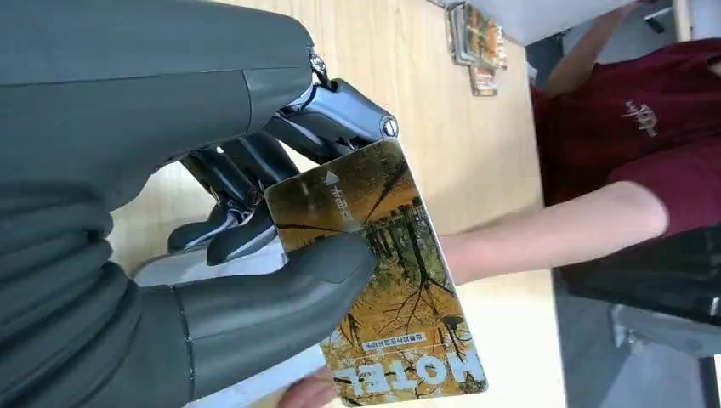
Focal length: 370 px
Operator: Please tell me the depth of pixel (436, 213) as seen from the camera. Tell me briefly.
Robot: The depth is 39.0 cm.
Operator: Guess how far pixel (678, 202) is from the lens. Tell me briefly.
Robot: Its depth is about 41.1 cm.
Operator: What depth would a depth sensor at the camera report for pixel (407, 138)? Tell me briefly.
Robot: Approximately 36.1 cm.
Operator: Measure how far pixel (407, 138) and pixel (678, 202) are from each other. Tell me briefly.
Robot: I get 32.2 cm.
